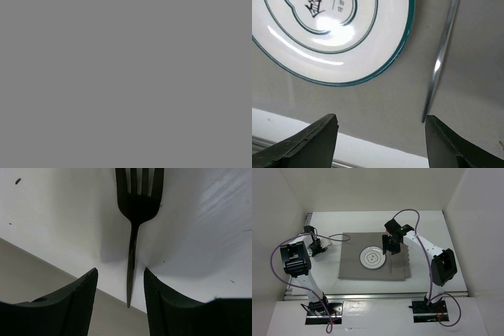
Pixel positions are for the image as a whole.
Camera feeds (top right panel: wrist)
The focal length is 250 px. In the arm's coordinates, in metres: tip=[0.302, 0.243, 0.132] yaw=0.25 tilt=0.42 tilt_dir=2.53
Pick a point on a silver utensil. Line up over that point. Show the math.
Silver utensil: pixel (446, 31)
Going straight down, the gripper lands at: (416, 49)
Gap right in the image ≈ 0.026 m
Gap up in the image ≈ 0.020 m
Image right, in the arm's axes = (cos(yaw), sin(yaw)) = (cos(0.25), sin(0.25)) = (0.969, 0.247)
Image up, in the arm's axes = (-sin(yaw), cos(yaw)) = (-0.247, 0.969)
Move = gap right × image right + gap up × image up = 0.026 × (0.969, 0.247) + 0.020 × (-0.247, 0.969) = (0.020, 0.026) m
Goal = tip + move = (0.302, 0.243) + (0.020, 0.026) = (0.322, 0.269) m
Distance to move = √(0.020² + 0.026²) = 0.033 m
Lined up before the move (within 0.02 m)? 0.033 ≥ 0.02, so no
